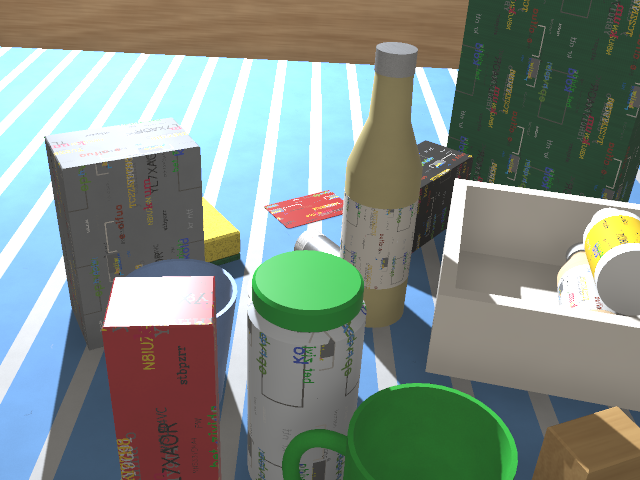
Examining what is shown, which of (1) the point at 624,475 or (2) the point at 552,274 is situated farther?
(2) the point at 552,274

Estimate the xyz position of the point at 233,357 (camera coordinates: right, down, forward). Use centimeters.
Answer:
(-6.9, 9.3, 57.3)

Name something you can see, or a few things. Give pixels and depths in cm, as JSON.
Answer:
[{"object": "bottle", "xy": [615, 258], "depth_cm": 52.3}, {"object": "box", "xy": [123, 207], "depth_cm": 52.5}]

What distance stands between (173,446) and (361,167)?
0.27 meters

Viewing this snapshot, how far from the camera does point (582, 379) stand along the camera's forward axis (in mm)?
541

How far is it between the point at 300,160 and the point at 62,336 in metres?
0.40

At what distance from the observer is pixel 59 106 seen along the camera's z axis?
100.2 centimetres

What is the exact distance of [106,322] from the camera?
307 mm

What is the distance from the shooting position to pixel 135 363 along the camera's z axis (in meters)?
0.32

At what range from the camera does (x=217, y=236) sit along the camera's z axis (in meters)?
0.67

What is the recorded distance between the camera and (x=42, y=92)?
1044mm

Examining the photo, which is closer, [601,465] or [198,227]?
[601,465]

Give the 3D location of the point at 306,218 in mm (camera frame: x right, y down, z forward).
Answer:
(-14, -23, 767)

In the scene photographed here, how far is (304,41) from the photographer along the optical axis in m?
1.21

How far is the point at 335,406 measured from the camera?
414 mm

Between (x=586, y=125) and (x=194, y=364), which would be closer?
(x=194, y=364)

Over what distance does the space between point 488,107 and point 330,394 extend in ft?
1.48

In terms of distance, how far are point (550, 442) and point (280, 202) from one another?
429 mm
